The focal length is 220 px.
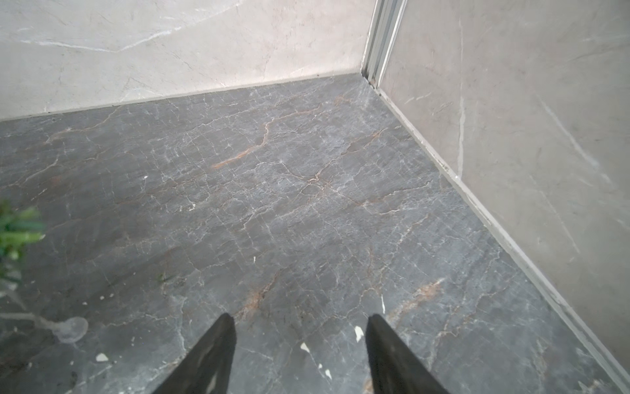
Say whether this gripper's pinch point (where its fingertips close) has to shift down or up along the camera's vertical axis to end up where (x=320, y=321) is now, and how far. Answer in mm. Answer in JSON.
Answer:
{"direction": "down", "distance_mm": 51}

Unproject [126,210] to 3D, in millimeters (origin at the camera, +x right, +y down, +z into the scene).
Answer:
(-198, 14, 246)

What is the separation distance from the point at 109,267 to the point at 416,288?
29.7 centimetres

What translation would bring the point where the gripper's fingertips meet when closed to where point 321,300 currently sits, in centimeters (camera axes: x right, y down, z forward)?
(1.6, 3.8, 10.8)

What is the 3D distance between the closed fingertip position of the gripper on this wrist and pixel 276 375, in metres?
0.112

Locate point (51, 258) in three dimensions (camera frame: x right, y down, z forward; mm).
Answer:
(-245, 56, 213)

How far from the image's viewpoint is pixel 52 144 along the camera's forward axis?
0.295 m

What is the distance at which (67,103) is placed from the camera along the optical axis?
347mm

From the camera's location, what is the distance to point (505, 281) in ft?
0.728

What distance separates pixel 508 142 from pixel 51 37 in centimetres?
60.4

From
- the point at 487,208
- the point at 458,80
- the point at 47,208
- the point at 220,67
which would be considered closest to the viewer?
the point at 47,208

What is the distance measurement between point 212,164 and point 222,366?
24.8 centimetres

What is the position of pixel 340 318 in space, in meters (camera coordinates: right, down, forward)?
(0.032, 0.100, 0.196)

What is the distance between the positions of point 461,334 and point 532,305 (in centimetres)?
8.2

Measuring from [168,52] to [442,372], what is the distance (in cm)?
49.4

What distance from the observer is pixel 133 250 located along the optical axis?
22.2 cm

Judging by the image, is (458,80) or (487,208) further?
(458,80)

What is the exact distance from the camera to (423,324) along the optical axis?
0.645 ft

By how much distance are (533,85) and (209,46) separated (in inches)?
16.92

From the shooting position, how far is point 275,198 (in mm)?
264

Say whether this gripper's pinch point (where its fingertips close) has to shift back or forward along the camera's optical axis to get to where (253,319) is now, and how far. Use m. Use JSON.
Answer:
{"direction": "forward", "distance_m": 0.097}

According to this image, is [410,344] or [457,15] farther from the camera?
[457,15]

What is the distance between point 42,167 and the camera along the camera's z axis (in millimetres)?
273

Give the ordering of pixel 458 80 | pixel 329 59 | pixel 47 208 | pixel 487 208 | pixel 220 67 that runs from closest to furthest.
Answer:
pixel 47 208, pixel 487 208, pixel 458 80, pixel 220 67, pixel 329 59

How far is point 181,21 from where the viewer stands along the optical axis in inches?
12.43

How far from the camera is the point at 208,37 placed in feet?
1.113

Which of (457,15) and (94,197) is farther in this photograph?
(457,15)
